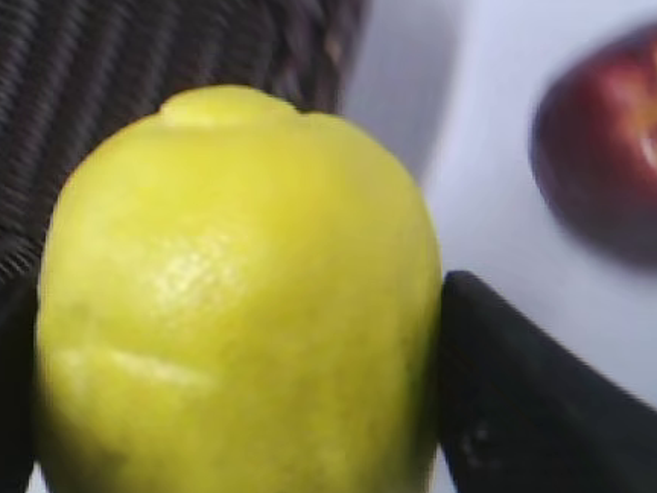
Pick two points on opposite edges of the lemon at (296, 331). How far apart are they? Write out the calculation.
Real size ≈ 5.5 cm
Edge pixels: (37, 331), (437, 331)
Apparent size = 437 - 37 = 400 px
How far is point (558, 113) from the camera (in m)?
0.212
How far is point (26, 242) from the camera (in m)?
0.302
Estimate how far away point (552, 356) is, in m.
0.092
